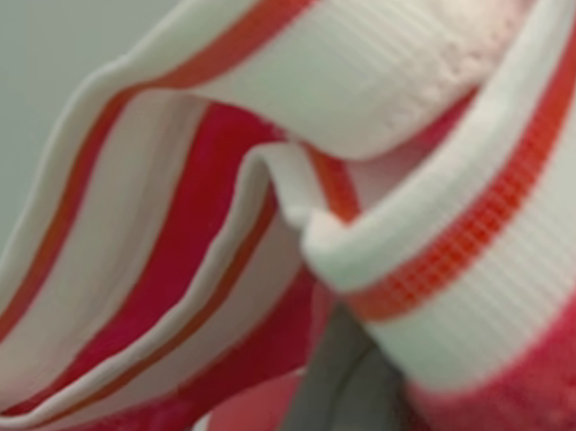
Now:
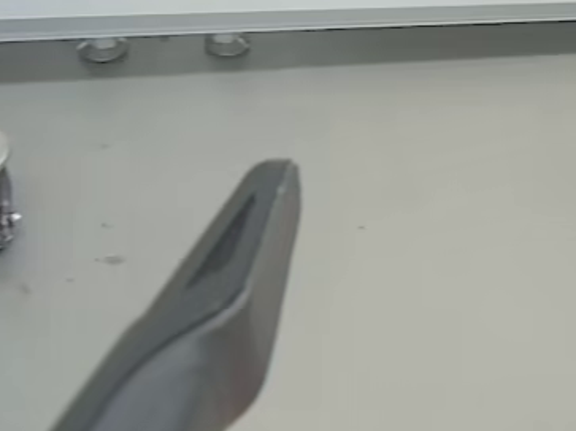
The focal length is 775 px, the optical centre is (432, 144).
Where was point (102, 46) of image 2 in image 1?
out of view
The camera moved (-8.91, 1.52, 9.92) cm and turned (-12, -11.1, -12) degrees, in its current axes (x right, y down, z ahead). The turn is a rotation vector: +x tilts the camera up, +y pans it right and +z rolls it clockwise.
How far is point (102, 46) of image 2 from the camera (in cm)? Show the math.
Match in image 1: out of view, so can't triangulate
Estimated depth ~ 64.0 cm
